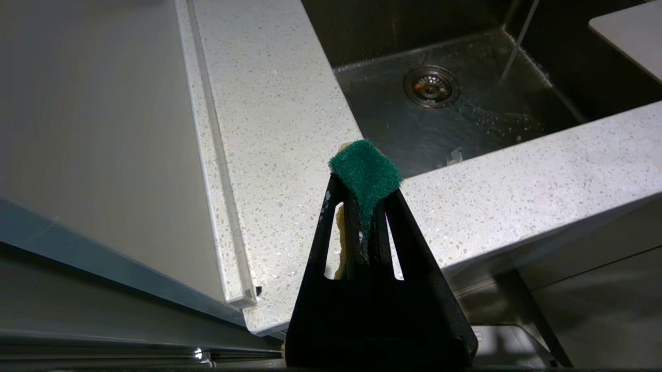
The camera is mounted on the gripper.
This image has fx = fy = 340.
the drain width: 11.8 cm
